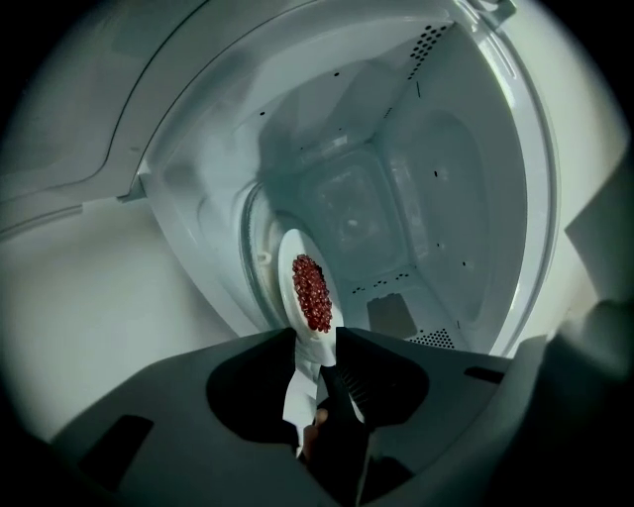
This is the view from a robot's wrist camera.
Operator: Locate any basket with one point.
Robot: I can't find the basket in this picture.
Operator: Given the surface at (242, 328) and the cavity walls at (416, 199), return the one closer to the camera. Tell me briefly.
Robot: The surface at (242, 328) is closer.
